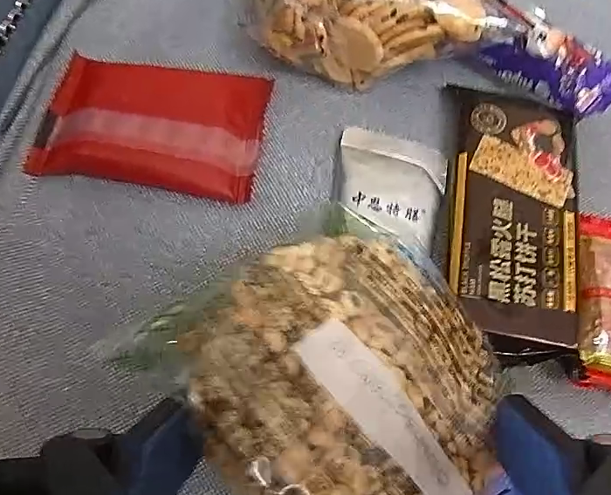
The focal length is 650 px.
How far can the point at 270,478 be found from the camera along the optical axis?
0.127m

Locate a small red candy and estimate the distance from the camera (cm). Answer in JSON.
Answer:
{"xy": [604, 303], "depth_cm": 21.1}

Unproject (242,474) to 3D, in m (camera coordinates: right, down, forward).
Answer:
(-0.014, 0.048, 0.130)

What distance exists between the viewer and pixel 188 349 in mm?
145

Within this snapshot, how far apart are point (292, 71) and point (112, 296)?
11.4 cm

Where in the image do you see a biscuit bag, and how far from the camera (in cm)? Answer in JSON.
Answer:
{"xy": [361, 7], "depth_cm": 22.1}

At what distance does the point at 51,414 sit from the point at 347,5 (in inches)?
6.65

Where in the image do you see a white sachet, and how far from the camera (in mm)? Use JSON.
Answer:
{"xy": [389, 190], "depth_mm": 231}

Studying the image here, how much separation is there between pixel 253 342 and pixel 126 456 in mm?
44

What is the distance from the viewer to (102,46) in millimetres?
245

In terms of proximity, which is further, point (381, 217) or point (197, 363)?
point (381, 217)

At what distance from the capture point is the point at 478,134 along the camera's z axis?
0.760 ft

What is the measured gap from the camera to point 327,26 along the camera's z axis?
0.742 ft

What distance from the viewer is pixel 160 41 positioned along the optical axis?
9.85 inches

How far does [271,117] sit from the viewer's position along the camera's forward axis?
240mm

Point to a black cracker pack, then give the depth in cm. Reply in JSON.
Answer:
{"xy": [511, 225], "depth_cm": 21.5}

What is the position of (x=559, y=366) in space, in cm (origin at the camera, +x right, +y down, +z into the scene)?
(8.8, 4.1, 21.0)

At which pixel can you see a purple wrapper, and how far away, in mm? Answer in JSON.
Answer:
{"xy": [555, 68], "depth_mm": 232}

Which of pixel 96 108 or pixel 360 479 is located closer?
pixel 360 479

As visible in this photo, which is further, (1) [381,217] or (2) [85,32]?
(2) [85,32]

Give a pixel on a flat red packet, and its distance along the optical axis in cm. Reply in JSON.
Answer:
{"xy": [152, 138], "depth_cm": 21.9}

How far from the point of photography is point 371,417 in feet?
0.423
